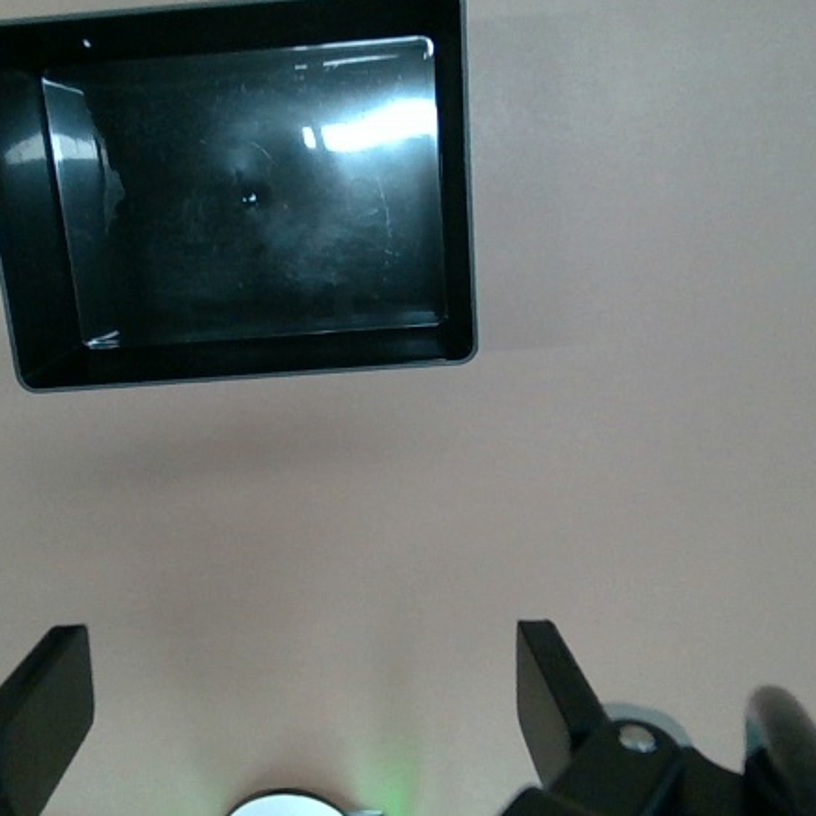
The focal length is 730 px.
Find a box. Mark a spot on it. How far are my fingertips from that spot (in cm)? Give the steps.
Where the fingertips would meet: at (304, 633), depth ≈ 16.4 cm
Box: at (215, 14), depth ≈ 47.1 cm
Ahead = object depth - fingertip depth = 47.1 - 16.4 = 30.7 cm
Right of the fingertips ≈ -7.9 cm
Down from the fingertips ≈ -29.4 cm
Total distance = √(ahead² + right² + down²) = √(30.7² + (-7.9)² + (-29.4)²) = 43.2 cm
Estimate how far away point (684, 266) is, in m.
0.57
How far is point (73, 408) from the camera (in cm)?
61.6
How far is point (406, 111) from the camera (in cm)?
55.2
